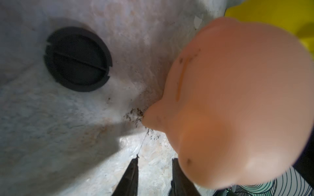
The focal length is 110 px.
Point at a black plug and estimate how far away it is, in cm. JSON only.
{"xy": [77, 59], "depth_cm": 6.8}
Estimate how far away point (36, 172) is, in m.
0.071
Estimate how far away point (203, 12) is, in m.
0.148
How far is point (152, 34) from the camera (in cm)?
10.4
